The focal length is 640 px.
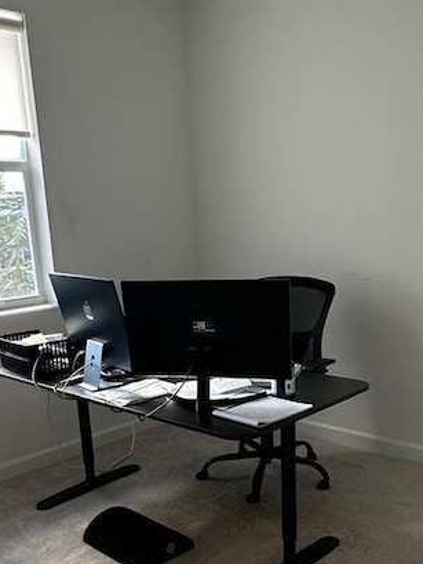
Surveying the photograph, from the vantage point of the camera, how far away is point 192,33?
4283mm

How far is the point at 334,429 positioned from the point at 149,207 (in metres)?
1.78

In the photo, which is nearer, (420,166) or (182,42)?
(420,166)

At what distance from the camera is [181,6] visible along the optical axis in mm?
4290

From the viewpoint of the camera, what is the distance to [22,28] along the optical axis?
3519mm

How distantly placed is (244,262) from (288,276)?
1.46 ft

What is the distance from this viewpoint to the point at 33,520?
2899 mm

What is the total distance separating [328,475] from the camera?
10.5ft

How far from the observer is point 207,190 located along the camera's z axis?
4.32 metres

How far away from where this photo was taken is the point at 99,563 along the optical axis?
248 cm

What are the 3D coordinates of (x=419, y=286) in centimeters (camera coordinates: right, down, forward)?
(108, 3, 332)

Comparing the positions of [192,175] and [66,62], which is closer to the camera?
[66,62]

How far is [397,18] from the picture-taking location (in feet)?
10.9

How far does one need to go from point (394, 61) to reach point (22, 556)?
291 centimetres

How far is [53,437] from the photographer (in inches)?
143

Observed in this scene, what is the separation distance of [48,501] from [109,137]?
81.8 inches

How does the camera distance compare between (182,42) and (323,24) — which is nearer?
(323,24)

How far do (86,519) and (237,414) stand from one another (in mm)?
1204

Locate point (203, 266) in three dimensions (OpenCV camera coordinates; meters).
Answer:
(-0.05, -0.08, 4.39)

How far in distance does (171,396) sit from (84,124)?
6.48ft

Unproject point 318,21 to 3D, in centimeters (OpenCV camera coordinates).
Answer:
(57, -133, 363)
